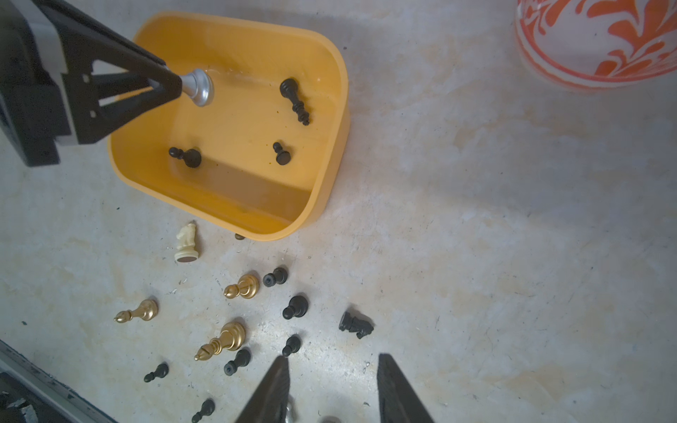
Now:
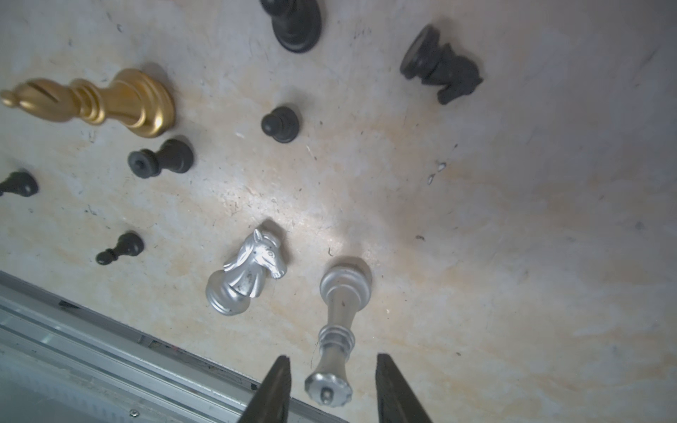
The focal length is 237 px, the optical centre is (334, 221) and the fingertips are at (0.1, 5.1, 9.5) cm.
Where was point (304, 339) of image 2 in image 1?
out of view
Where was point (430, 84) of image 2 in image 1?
[352, 332]
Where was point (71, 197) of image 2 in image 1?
[183, 377]
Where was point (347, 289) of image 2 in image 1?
out of view
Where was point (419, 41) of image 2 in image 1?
[343, 318]
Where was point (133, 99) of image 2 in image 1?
[230, 337]
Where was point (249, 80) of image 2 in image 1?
[279, 324]
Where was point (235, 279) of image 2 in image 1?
out of view
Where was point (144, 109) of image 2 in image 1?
[234, 339]
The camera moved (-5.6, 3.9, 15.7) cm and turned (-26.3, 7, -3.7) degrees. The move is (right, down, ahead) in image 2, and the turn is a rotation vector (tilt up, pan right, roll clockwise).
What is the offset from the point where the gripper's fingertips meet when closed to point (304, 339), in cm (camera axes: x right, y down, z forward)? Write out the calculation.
Same point in image 1: out of view, so can't triangulate
Depth by eye ≈ 17.4 cm
Right of the camera ≈ -2.2 cm
Down from the camera ≈ 8.0 cm
From the fingertips = (right, down, depth) - fingertips = (-2.2, 8.0, 17.4) - (0.1, 5.1, 9.5) = (-2.3, 2.9, 7.9) cm
Would closing now pinch that exact spot? no
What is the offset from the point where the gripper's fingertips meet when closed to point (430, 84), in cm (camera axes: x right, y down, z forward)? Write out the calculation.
Same point in image 1: (352, 332)
Lens distortion: small, but non-square pixels can throw off triangulation
Depth by eye ≈ 9.6 cm
Right of the camera ≈ 3.9 cm
Down from the camera ≈ -5.2 cm
From the fingertips = (right, down, depth) - fingertips = (3.9, -5.2, 9.6) - (0.1, 5.1, 9.5) = (3.8, -10.3, 0.1) cm
Would closing now pinch that exact spot? no
